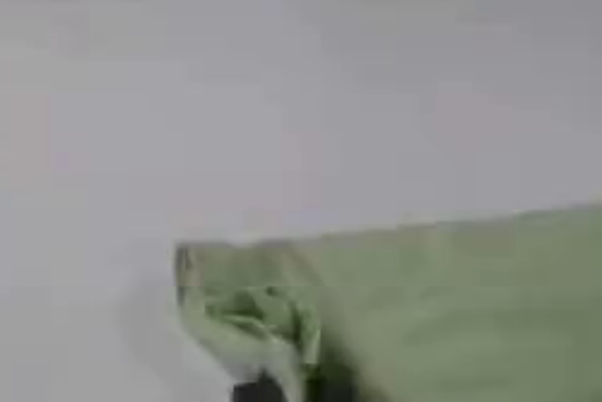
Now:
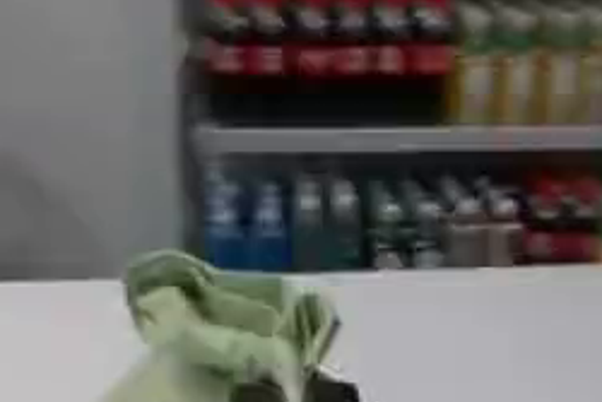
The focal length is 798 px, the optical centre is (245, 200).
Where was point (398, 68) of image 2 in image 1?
out of view
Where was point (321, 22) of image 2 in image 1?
out of view
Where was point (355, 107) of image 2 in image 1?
out of view
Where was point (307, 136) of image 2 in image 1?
out of view
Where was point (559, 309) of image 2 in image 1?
out of view
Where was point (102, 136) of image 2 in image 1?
out of view
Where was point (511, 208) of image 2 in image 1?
out of view
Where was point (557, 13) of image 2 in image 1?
out of view
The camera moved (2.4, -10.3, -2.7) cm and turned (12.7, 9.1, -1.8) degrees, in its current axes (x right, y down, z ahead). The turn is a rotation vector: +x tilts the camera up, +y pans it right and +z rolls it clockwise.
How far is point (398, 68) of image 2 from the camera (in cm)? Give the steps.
Match in image 1: out of view, so can't triangulate
Depth ≈ 135.7 cm
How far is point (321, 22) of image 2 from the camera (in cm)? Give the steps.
Match in image 1: out of view, so can't triangulate
Depth ≈ 134.3 cm
